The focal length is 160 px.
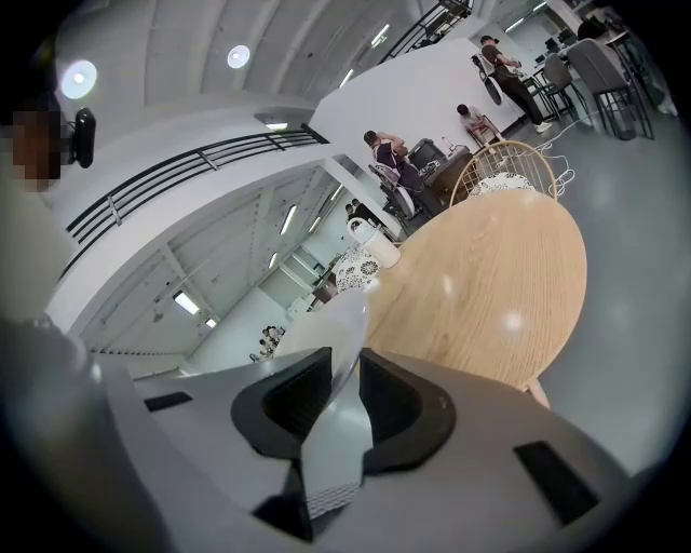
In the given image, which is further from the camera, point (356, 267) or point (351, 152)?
point (351, 152)

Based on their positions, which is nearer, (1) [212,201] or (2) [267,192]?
(1) [212,201]

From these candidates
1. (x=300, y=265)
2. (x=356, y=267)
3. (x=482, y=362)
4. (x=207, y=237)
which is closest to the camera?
(x=482, y=362)

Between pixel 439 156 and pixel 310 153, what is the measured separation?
2512 millimetres

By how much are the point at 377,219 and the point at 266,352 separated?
191.47 inches

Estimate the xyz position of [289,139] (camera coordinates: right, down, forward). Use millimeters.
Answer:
(-1271, -3021, 3063)

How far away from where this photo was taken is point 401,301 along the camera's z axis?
1.235ft

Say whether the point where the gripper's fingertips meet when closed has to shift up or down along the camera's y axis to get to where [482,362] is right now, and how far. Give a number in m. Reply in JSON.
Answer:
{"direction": "down", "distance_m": 0.055}

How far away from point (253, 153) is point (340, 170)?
179.0 centimetres

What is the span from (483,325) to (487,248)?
0.16 metres

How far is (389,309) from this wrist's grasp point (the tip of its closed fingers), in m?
0.31

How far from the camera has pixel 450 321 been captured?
0.23 meters

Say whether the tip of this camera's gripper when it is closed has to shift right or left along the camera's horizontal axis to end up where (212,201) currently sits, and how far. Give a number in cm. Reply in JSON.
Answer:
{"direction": "left", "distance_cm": 157.4}

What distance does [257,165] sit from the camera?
2.10 m

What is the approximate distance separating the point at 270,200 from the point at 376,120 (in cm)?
276.5

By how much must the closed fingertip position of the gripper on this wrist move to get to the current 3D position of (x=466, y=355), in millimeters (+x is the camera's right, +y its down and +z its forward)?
(163, 56, 61)

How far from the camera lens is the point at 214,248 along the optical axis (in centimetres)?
258.6

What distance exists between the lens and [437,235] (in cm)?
43.5

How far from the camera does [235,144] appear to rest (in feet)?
7.24

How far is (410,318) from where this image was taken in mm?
311

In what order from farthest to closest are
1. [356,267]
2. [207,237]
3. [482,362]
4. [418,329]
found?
1. [207,237]
2. [356,267]
3. [418,329]
4. [482,362]

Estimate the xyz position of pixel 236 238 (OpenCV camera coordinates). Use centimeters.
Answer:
(-225.9, -68.8, 302.2)

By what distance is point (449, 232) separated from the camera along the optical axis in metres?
0.39

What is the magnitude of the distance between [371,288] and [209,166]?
2983mm

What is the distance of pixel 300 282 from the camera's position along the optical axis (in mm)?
5293

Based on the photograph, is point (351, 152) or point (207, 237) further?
point (351, 152)

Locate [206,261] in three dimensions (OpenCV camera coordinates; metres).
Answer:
(-2.665, -0.176, 2.597)
